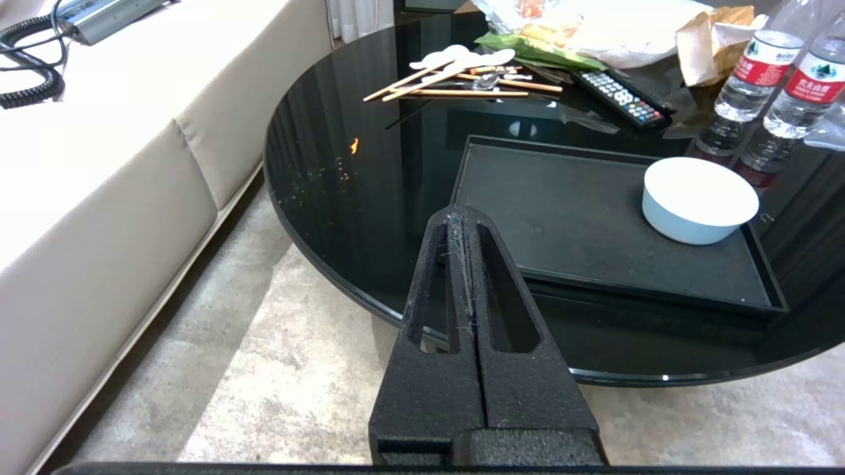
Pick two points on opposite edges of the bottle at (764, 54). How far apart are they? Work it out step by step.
Real size: about 6.7 cm
Edges: (748, 43), (787, 69)
Size in the image = sqrt((787 - 748)^2 + (69 - 43)^2) = 47 px
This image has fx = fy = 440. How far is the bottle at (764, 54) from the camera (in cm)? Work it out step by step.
Distance = focal length * real size / size in the image = 440 * 6.7 / 47 = 62.7 cm
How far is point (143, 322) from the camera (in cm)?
81.2
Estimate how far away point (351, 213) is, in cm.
55.6
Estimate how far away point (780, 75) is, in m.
0.639
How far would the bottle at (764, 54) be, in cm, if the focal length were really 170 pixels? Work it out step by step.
Distance = focal length * real size / size in the image = 170 * 6.7 / 47 = 24.2 cm
